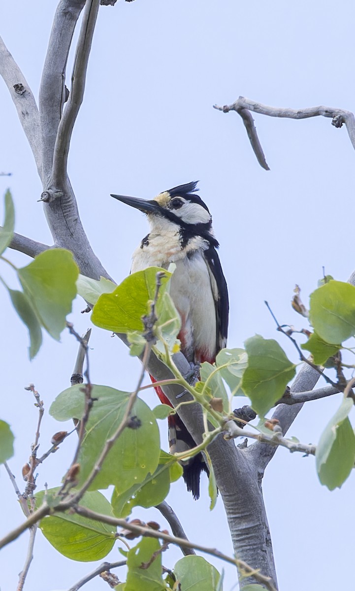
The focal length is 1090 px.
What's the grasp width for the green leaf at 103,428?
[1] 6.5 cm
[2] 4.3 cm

[1]

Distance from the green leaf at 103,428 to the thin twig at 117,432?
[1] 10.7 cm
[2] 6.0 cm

[1]

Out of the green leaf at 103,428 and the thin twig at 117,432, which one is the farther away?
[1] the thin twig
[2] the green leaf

[2]

